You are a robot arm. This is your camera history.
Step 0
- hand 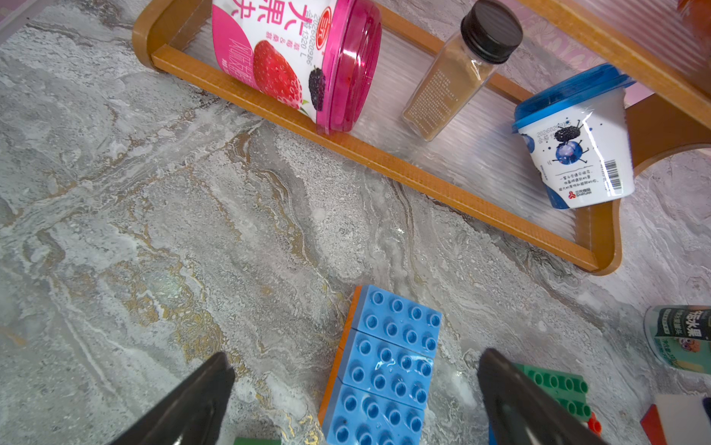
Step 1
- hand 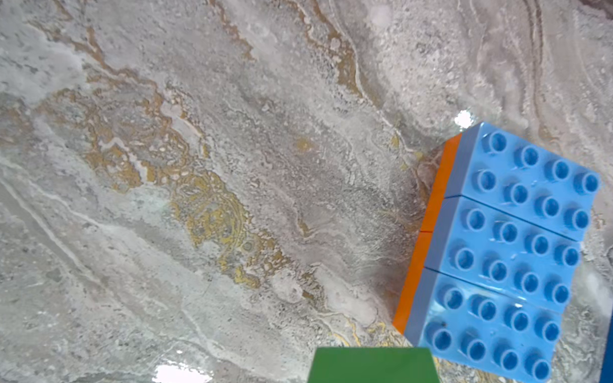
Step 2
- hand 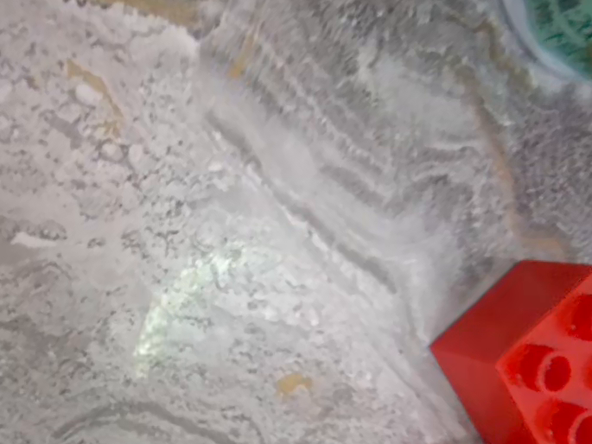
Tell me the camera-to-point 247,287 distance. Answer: 0.132 m
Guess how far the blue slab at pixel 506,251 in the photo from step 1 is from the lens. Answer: 0.132 m
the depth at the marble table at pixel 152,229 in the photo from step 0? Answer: 0.195 m
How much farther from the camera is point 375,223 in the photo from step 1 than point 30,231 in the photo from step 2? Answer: 0.063 m
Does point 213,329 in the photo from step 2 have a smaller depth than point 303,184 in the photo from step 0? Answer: Yes
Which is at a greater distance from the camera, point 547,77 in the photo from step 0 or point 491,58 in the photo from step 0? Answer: Point 547,77 in the photo from step 0
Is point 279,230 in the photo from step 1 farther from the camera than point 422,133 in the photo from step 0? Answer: No
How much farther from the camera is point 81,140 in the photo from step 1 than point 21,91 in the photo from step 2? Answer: 0.066 m
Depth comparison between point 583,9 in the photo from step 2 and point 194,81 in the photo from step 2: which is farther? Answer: Point 583,9 in the photo from step 2
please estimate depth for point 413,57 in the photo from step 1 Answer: 0.178 m
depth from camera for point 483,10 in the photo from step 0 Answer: 0.174 m
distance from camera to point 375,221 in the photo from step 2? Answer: 0.148 m
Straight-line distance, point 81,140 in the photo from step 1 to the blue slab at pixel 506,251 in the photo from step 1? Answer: 0.190 m
